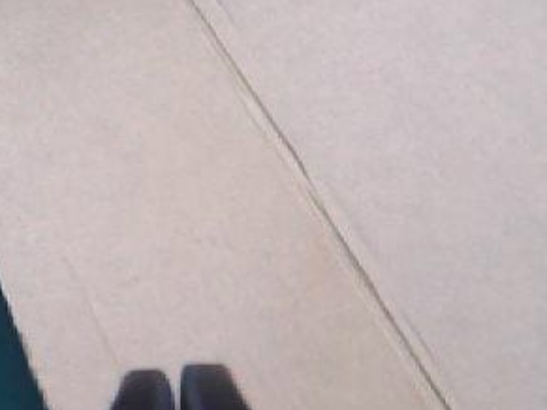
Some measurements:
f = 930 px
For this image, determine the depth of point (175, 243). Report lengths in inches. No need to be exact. It's roughly 11 inches from the lens.
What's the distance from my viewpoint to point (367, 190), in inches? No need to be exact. Somewhere near 11 inches.
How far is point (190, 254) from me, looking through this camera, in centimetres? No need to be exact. About 28 centimetres.
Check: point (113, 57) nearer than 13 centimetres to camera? no
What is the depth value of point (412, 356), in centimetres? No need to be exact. I'd estimate 26 centimetres.
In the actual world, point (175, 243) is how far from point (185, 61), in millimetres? Roughly 69 millimetres in a straight line.
